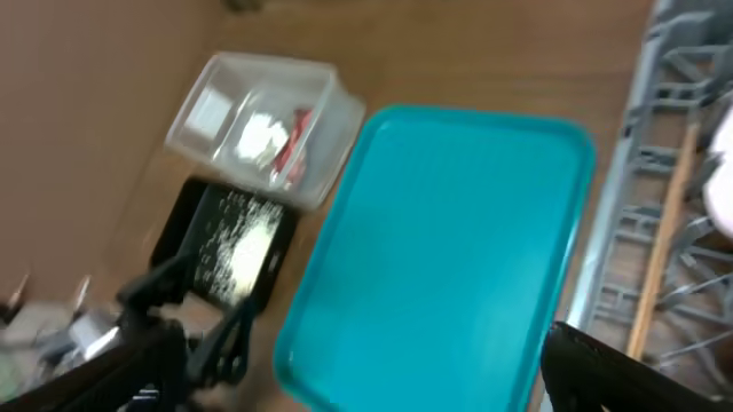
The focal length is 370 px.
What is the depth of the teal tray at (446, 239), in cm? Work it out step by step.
Physical size ≈ 30.5 cm
Edge pixels: (320, 233), (557, 299)
Apparent size = √((557 - 320)² + (299 - 233)²) = 246 px
Distance = focal length × physical size / apparent size = 370 × 30.5 / 246 = 45.9 cm
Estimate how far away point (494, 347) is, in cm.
38.1
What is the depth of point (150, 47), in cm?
83.9
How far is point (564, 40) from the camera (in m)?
0.461
